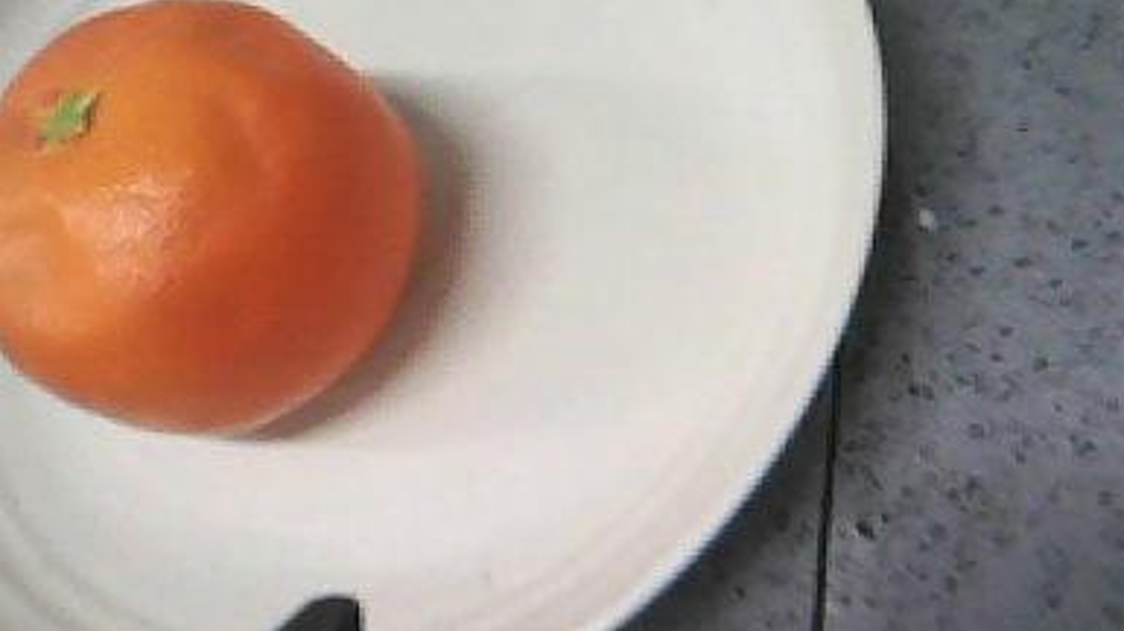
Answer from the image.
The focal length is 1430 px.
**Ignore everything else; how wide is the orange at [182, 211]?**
Looks like 2.7 inches.

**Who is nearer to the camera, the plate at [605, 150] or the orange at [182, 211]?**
The orange sits closer.

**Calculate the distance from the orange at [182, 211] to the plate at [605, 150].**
About 3.1 inches.

